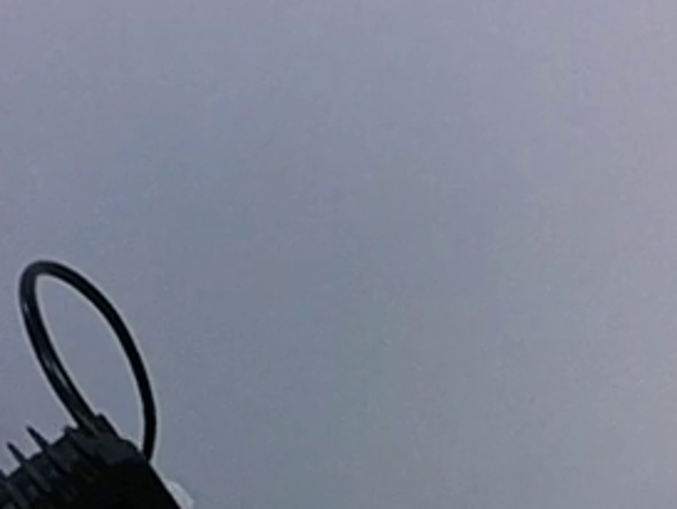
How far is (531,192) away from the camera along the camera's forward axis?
2.038 ft

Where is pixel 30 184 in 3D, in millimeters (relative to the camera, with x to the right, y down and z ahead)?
(-206, -50, 545)

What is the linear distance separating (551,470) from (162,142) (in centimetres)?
40.1

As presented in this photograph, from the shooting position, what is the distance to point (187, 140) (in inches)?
22.16

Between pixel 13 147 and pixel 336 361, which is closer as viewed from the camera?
pixel 13 147

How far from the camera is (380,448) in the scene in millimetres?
629

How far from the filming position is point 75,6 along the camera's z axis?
532 millimetres

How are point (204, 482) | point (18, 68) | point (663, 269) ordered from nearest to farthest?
point (18, 68)
point (204, 482)
point (663, 269)

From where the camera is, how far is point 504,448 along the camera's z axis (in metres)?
0.65

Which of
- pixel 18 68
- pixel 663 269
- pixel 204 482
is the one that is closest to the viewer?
pixel 18 68

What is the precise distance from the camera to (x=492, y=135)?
1.991ft

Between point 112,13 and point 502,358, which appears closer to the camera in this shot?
point 112,13

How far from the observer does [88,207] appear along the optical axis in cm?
55.6

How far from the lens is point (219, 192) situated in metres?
0.57

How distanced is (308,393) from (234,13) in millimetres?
274

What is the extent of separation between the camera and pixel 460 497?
65.1 cm

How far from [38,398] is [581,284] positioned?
417mm

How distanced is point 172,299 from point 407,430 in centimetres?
20.5

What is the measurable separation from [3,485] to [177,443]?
1.525ft

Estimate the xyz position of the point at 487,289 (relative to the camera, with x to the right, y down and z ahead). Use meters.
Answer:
(0.111, 0.025, 0.627)

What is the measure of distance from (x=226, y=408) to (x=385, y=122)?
0.23 m

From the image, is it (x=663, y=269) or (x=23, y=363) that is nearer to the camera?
(x=23, y=363)

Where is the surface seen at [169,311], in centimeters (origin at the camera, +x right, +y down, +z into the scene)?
(-11.7, 3.8, 57.9)
